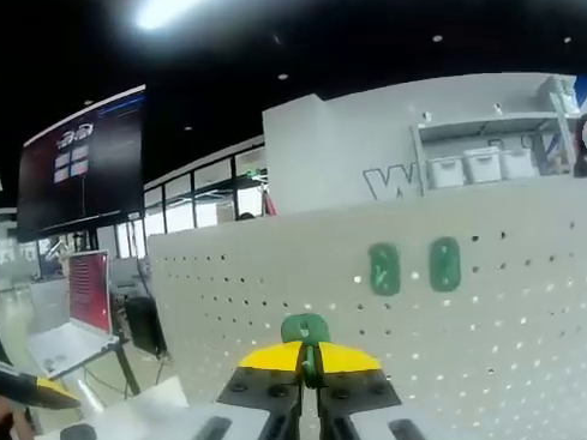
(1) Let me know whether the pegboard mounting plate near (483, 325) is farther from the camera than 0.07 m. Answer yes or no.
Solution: Yes.
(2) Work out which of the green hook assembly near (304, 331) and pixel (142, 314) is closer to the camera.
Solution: The green hook assembly near (304, 331) is nearer the lens.
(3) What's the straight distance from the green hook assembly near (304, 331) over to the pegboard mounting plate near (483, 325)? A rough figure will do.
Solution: The distance is about 0.16 m.
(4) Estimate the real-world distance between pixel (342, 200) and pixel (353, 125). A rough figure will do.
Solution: ~0.88 m
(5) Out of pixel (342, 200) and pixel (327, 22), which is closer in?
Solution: Pixel (327, 22) sits closer.
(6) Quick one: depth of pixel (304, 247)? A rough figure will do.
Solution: Roughly 0.24 m from the viewpoint.
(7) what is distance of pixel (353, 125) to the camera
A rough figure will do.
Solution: Around 2.69 m.
